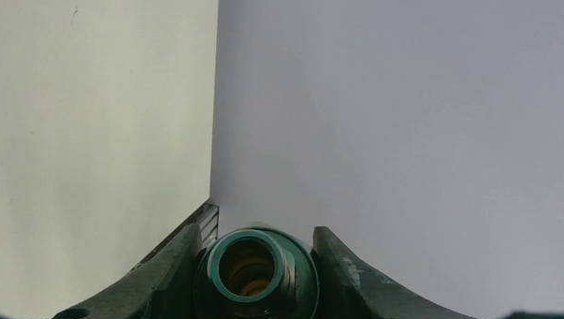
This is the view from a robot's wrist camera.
### Compute the depth of the spot at (1, 47) in camera coordinates. I need it in millimeters. A rough figure will do. Reply in plain English.
Roughly 284 millimetres from the viewpoint.

### Compute the depth of the spot at (41, 272) in camera coordinates. I need it in millimeters. A rough figure will do. Reply in plain English.
Roughly 351 millimetres from the viewpoint.

### Compute the depth of the spot at (102, 280) in camera coordinates. I need it in millimeters. A rough figure will do. Reply in plain English.
Roughly 452 millimetres from the viewpoint.

### Compute the depth of the spot at (266, 108) in camera coordinates. I need it in millimeters. A rough figure will do. Reply in plain English.
Roughly 767 millimetres from the viewpoint.

### Compute the depth of the spot at (57, 151) in camera coordinates. I need it in millimeters. A rough figure will do. Reply in plain English.
Roughly 353 millimetres from the viewpoint.

### Compute the depth of the spot at (203, 105) in camera coordinates. I need it in millimeters. A rough figure will do. Reply in plain English.
Roughly 688 millimetres from the viewpoint.

### Tell me the distance between the spot at (41, 272) and the spot at (57, 151). I need it in millimeters. A rough figure will do. Reply in plain English.
Somewhere around 112 millimetres.

